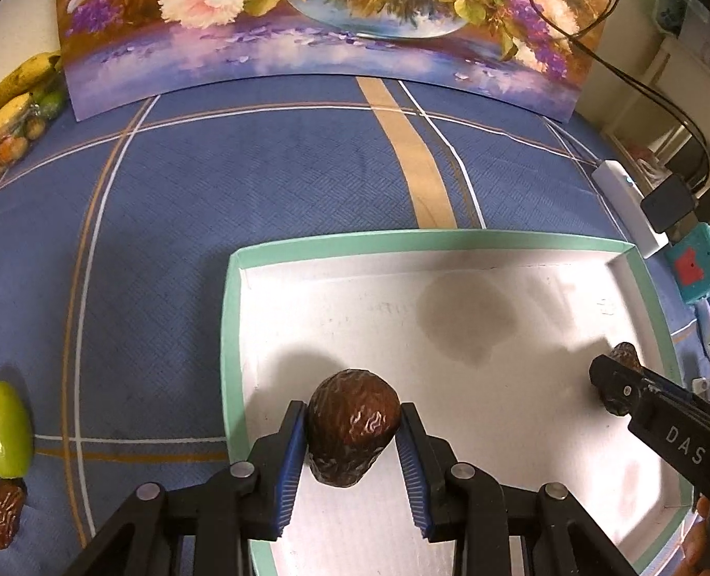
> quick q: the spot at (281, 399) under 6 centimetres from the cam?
no
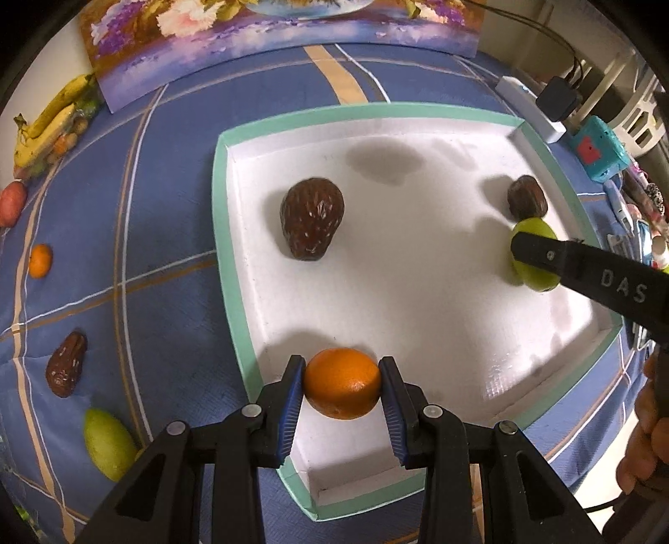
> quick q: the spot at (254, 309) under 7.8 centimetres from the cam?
no
